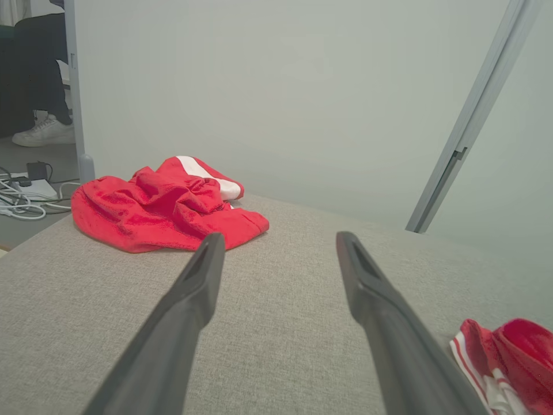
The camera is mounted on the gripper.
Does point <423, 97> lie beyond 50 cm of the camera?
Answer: yes
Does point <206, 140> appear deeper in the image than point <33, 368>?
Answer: yes
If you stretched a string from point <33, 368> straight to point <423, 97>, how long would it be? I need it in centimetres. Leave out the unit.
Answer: 79.9
